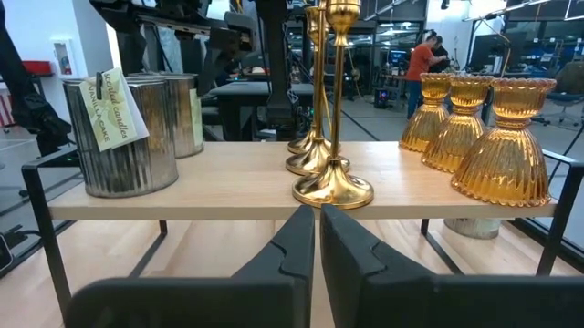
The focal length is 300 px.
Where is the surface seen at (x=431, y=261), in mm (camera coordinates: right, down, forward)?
(190, 129, 396)

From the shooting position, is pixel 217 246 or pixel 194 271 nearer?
pixel 194 271

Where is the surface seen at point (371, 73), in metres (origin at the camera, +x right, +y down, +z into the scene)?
(1.458, -1.633, 5.265)

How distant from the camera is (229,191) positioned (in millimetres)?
253

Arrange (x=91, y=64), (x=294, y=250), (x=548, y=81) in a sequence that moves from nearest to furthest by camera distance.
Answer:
(x=294, y=250)
(x=548, y=81)
(x=91, y=64)

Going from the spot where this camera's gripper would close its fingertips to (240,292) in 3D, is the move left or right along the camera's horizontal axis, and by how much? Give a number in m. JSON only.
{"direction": "left", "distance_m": 0.016}

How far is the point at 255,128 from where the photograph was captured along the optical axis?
3.971 ft

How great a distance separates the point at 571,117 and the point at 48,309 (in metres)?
6.799

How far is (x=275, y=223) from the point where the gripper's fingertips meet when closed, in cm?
38.8

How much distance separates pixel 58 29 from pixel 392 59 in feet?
16.411

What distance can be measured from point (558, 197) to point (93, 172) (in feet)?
1.237

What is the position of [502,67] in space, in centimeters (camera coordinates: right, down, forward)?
(259.7, -118.8, 358.6)

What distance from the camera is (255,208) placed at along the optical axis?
227mm

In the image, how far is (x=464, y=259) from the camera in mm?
397

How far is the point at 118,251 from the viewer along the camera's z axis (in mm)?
413

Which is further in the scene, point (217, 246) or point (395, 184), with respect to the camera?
point (217, 246)

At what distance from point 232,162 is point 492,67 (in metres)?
4.470

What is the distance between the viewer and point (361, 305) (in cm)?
6.4

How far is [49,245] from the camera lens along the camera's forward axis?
231mm

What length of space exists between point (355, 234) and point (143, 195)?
0.214 metres

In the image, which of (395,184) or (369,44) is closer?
(395,184)

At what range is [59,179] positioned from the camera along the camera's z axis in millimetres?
255

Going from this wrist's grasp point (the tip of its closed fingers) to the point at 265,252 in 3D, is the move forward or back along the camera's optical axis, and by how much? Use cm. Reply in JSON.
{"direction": "back", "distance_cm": 4.1}

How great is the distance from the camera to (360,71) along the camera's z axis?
5350 mm

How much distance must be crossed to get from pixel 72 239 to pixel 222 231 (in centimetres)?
22.4

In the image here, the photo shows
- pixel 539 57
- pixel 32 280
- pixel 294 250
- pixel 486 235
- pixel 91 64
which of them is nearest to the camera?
pixel 294 250

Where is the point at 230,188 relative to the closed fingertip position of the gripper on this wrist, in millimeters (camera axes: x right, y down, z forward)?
(-63, 2, 152)
